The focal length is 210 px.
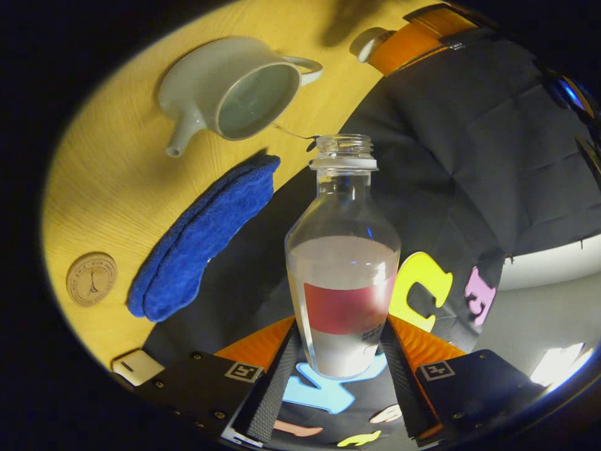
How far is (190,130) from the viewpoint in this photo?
0.081 m

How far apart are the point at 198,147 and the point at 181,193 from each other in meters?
0.067

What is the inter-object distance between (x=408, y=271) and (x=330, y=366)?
24.76 inches

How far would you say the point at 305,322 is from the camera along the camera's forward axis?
0.092 meters

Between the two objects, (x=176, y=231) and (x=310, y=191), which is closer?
(x=176, y=231)

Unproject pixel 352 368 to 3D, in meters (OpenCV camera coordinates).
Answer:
(0.027, 0.104, 0.095)

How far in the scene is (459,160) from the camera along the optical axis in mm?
553

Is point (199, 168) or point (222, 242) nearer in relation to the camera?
point (199, 168)

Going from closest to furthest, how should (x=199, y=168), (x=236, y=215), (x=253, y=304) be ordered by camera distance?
(x=199, y=168) → (x=236, y=215) → (x=253, y=304)

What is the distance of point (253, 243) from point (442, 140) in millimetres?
770

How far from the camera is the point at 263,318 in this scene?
0.453m

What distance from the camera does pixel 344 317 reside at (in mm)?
78

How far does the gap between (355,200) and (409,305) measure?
2.280ft

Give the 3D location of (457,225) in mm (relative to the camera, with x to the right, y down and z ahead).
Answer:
(603, -3, 603)

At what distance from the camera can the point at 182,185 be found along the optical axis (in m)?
0.197

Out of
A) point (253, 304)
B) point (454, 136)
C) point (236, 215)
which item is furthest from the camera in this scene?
point (454, 136)

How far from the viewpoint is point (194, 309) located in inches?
16.23

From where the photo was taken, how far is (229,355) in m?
0.076

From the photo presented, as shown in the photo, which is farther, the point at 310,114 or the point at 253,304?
the point at 253,304

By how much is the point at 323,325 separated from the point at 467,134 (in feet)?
2.980

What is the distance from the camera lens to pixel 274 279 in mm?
501

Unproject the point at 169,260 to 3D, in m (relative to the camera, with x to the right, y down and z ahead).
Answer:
(-0.189, 0.053, 0.238)

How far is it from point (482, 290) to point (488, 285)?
1.99 inches
